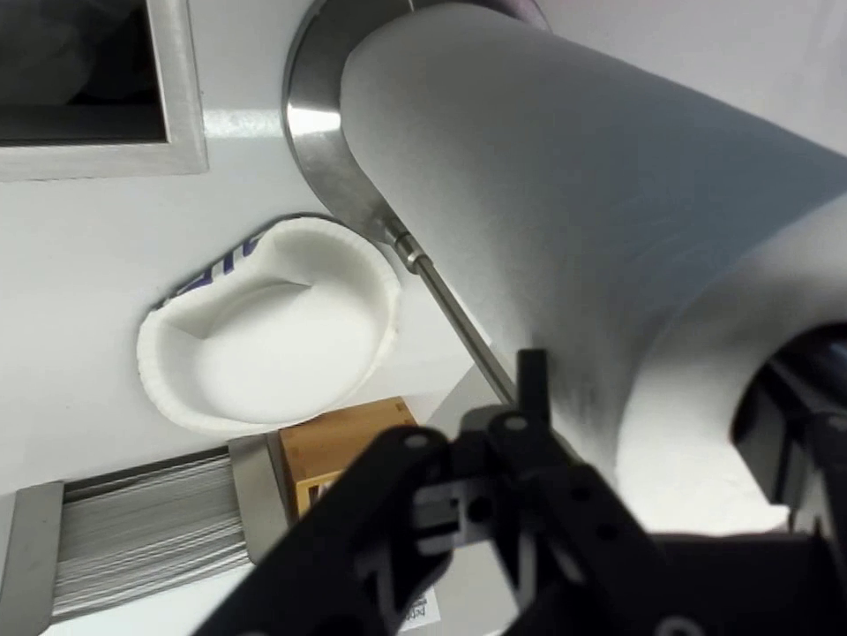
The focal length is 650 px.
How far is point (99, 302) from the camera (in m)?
0.35
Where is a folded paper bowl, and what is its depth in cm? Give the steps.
Position in the image: (281, 353)
Opposite edges: (220, 262), (326, 411)
Size in the image = sqrt((326 - 220)^2 + (411 - 262)^2) = 183 px
Physical size ≈ 11.2 cm
Depth = focal length * physical size / size in the image = 650 * 11.2 / 183 = 39.8 cm
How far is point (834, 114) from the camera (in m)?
0.55
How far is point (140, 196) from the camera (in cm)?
33.6
